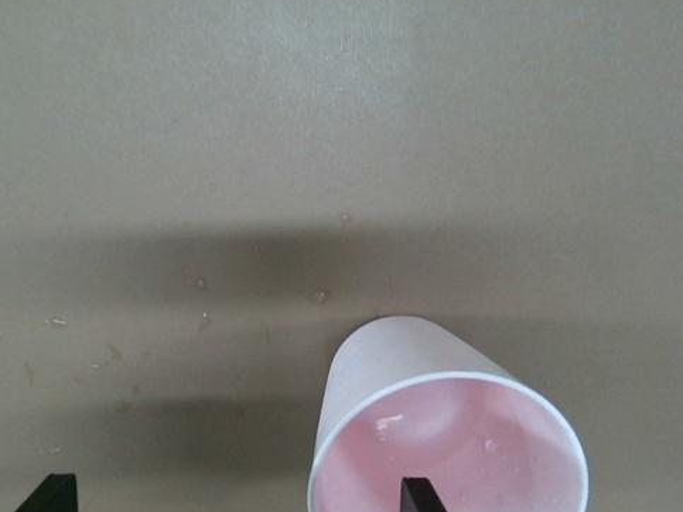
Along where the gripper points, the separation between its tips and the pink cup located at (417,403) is 2.5 in.
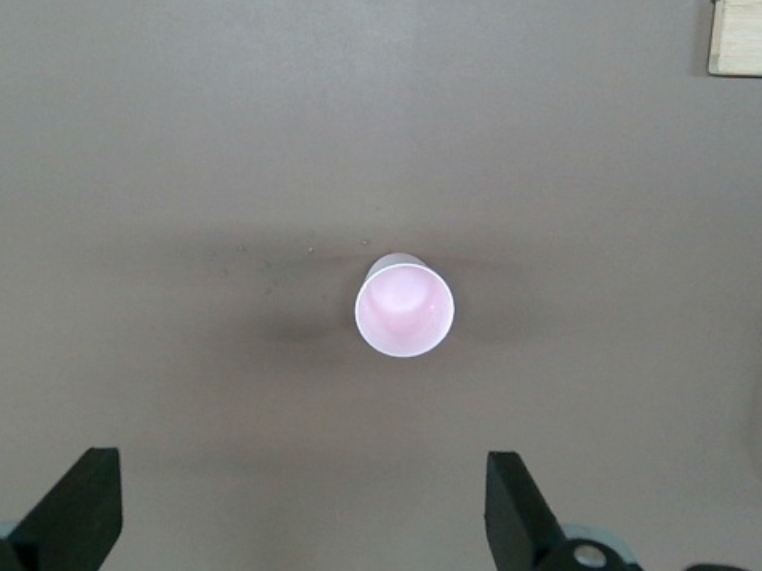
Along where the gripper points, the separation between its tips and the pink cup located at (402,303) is 15.6 in.
